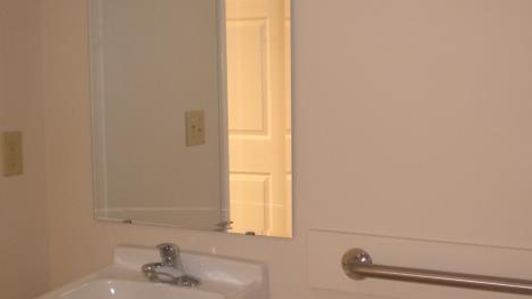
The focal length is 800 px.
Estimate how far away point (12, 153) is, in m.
2.145
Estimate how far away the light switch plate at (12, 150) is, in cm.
214.9
